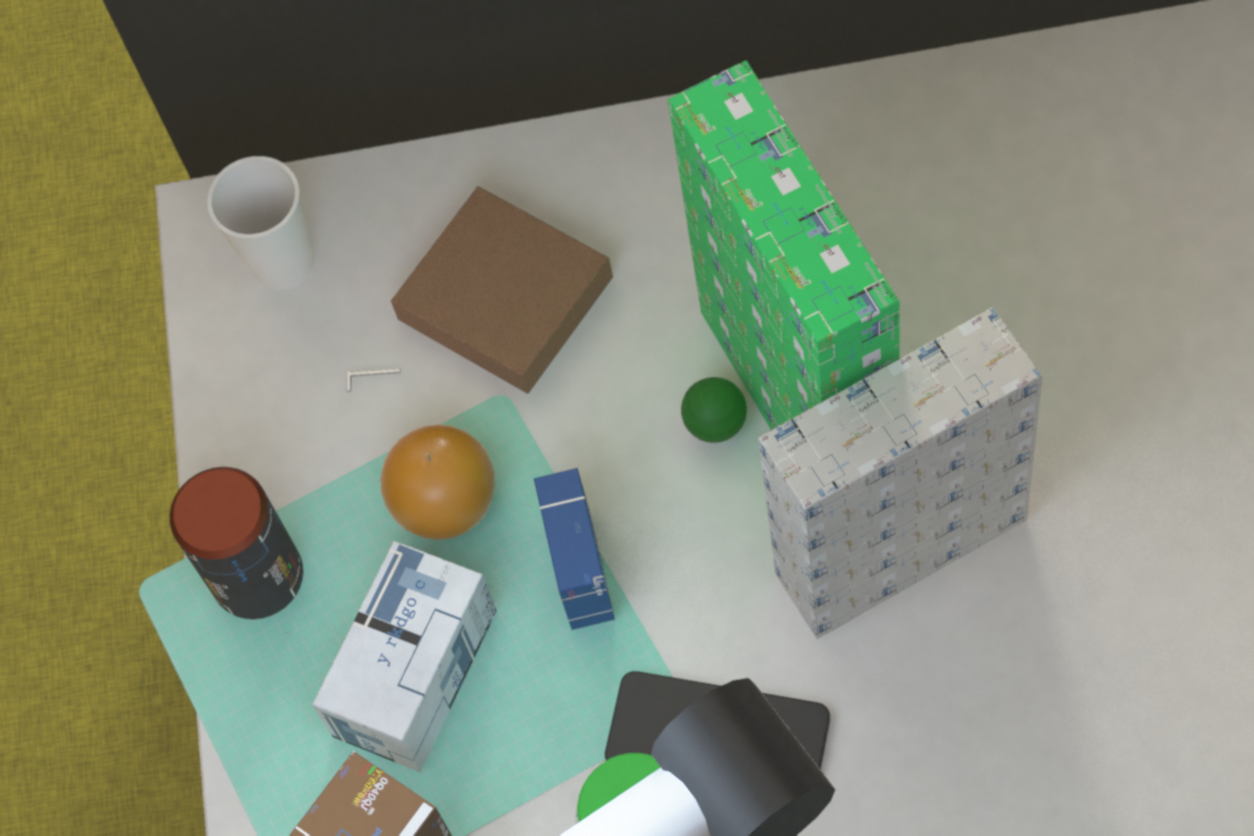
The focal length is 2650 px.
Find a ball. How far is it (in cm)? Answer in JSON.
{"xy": [713, 409], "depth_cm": 182.1}
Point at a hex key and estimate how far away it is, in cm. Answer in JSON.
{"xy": [367, 373], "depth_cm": 190.4}
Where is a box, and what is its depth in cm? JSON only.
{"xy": [901, 472], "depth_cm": 161.5}
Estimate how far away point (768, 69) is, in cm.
218.3
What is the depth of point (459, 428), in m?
1.882
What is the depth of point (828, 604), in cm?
174.4
